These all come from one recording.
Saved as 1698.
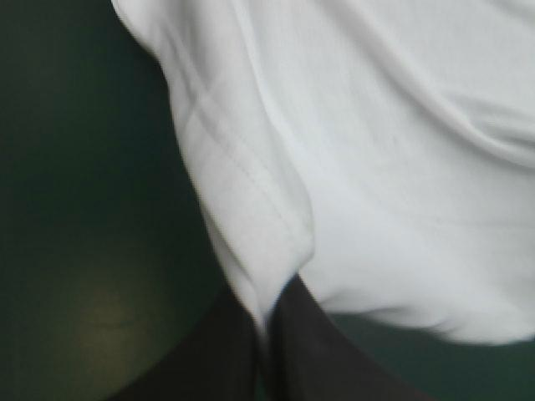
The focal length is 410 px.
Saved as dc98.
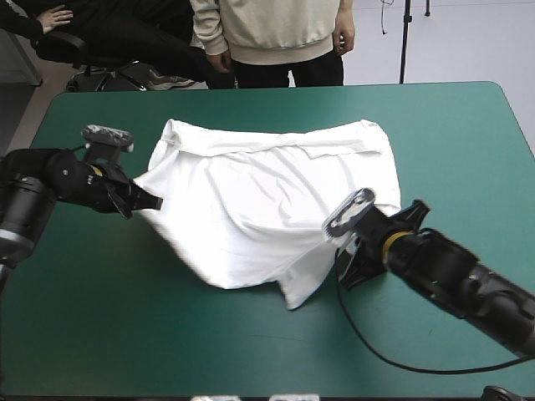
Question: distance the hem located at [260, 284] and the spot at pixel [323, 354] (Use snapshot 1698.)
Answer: approximately 1.2 inches

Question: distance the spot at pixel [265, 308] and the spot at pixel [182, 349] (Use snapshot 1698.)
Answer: approximately 1.2 inches

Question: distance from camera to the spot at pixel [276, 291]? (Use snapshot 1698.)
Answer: approximately 3.8 inches

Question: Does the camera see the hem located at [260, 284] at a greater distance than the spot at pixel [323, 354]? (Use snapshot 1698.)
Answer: yes

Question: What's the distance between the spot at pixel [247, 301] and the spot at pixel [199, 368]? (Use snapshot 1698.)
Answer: approximately 1.0 inches

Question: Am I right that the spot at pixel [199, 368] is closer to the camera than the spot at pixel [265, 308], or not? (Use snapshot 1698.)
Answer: yes

